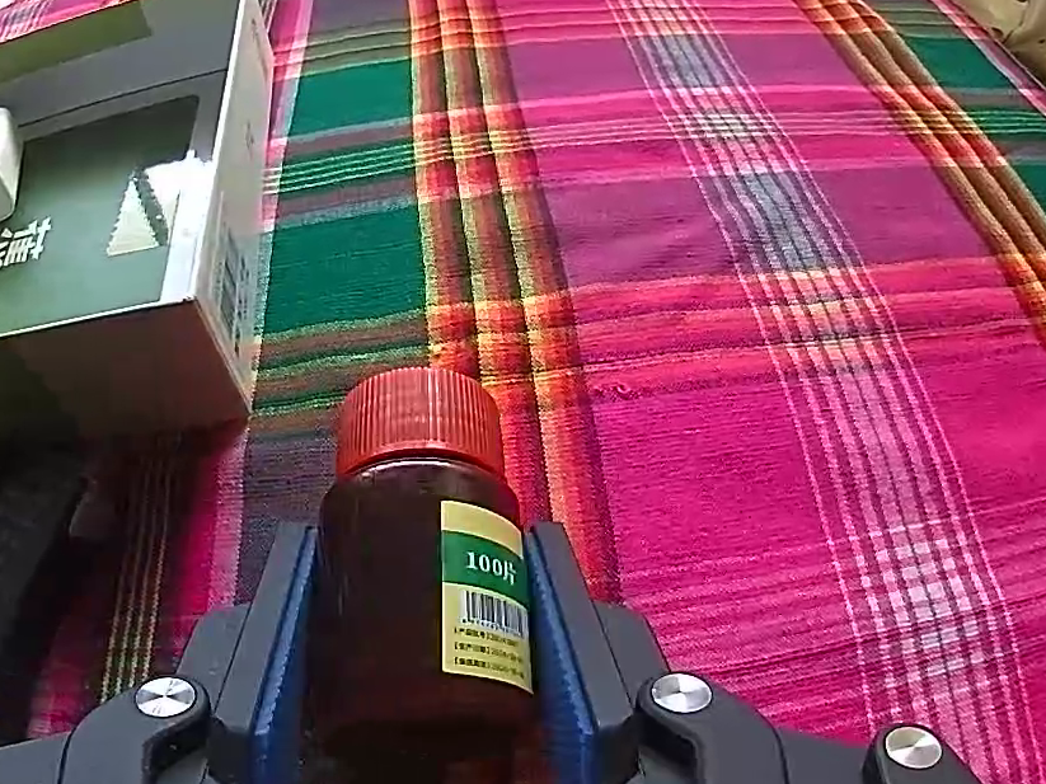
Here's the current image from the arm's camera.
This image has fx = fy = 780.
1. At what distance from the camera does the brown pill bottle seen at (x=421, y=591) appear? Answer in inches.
about 3.8 in
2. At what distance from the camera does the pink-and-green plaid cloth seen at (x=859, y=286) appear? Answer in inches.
about 6.0 in
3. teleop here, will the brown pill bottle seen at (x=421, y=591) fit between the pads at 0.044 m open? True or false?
true
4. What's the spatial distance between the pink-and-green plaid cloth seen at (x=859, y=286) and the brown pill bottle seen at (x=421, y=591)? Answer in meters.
about 0.122 m
